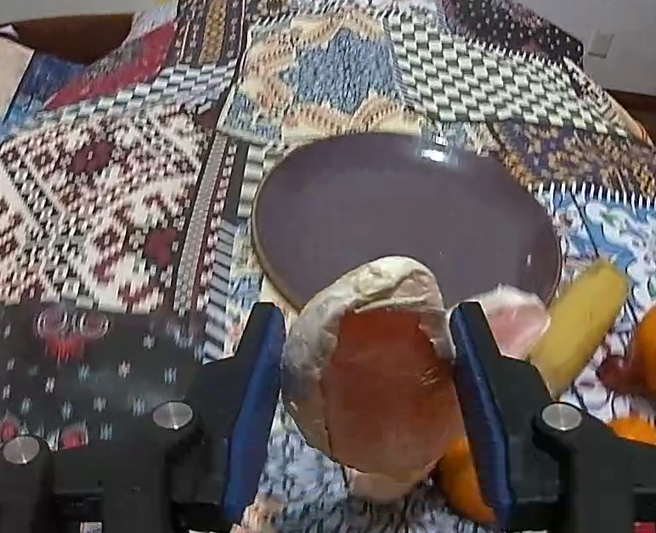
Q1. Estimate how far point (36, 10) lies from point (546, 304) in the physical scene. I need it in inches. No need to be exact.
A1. Looks like 65in.

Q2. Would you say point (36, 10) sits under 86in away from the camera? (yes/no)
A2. yes

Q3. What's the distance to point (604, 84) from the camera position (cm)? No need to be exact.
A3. I'd estimate 172cm.

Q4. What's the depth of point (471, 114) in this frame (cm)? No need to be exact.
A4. Roughly 48cm.

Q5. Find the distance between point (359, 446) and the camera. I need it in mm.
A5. It's 127mm away.

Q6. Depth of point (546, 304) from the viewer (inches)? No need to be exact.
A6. 11in, roughly.

